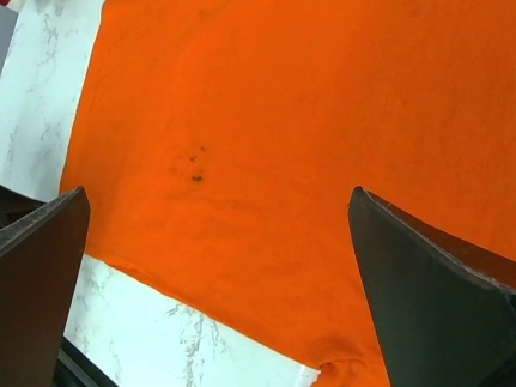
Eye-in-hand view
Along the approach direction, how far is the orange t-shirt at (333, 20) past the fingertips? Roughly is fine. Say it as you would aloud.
Nine inches

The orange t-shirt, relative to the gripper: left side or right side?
Right

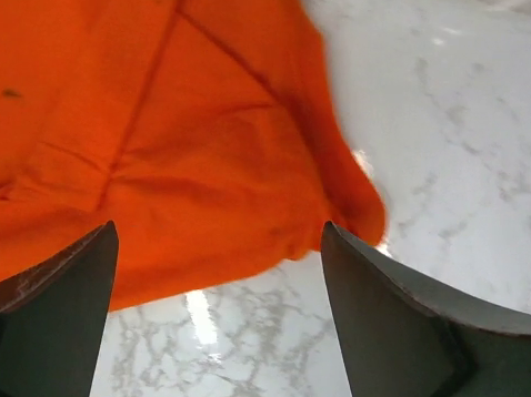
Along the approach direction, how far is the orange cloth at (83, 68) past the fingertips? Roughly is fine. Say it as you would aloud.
Six inches

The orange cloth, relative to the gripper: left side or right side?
Left

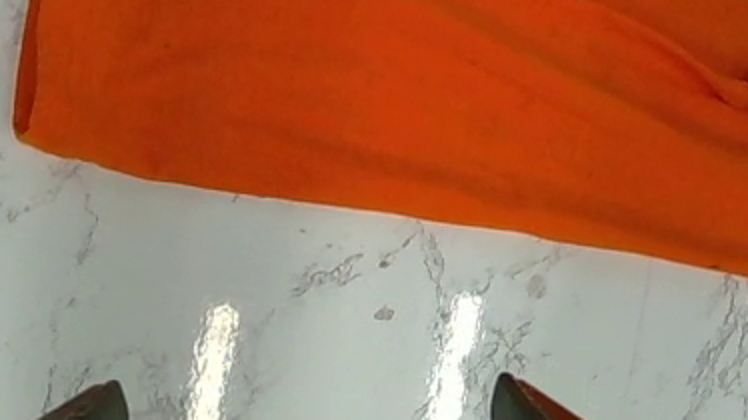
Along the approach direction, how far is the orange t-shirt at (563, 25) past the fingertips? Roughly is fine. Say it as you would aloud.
Eleven inches

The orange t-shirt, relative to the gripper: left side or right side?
Right

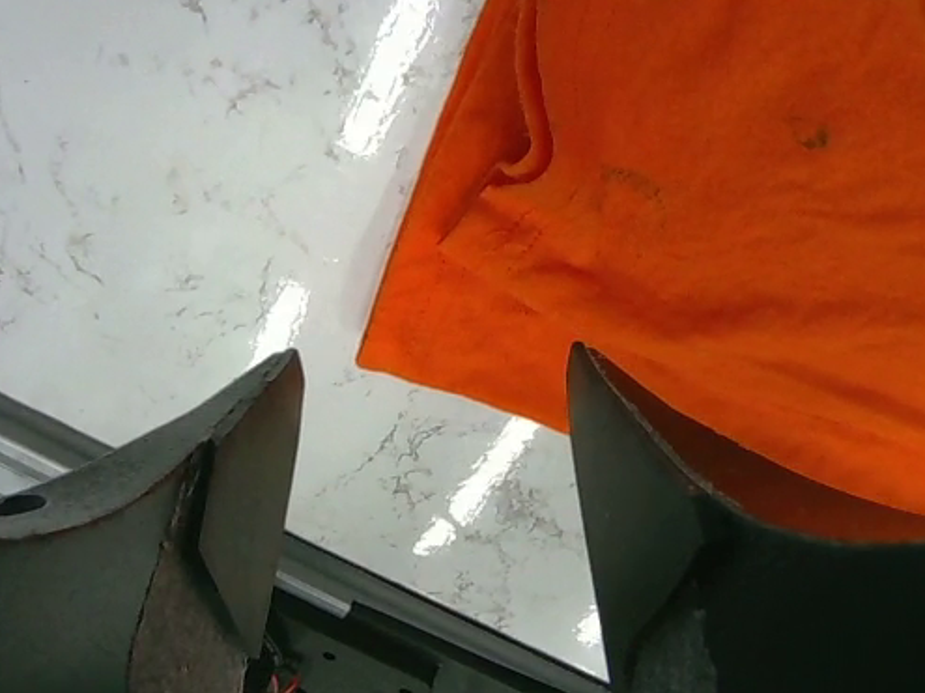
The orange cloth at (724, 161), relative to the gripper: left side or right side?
Right

